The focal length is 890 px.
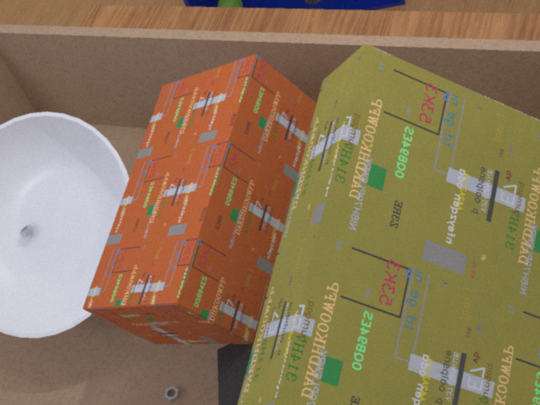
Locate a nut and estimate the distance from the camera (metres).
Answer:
(171, 390), 0.658 metres

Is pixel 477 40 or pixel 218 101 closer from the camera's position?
pixel 218 101

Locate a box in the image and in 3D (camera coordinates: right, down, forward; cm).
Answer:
[205,207], at (-4.0, 0.3, 54.5)

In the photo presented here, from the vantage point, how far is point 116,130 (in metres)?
0.85

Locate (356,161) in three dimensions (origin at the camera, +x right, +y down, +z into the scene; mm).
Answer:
(46, -21, 471)

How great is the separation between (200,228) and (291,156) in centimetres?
9.7

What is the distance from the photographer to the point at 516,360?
1.567 ft

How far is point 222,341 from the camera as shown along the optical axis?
1.865ft

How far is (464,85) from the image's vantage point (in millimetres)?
669

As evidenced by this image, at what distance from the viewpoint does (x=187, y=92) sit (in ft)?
2.07

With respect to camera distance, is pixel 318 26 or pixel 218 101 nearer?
pixel 218 101

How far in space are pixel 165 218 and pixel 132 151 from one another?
0.27 metres

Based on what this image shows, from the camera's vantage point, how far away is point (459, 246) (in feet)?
1.58

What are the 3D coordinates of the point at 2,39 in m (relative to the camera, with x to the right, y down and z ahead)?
(-0.241, -0.147, 0.800)

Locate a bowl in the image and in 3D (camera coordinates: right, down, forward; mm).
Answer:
(46, 194), at (-177, -6, 702)

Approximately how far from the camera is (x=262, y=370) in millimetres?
458

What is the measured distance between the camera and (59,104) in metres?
0.86

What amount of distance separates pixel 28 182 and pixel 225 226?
22.9cm

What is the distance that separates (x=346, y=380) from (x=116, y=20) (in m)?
0.63
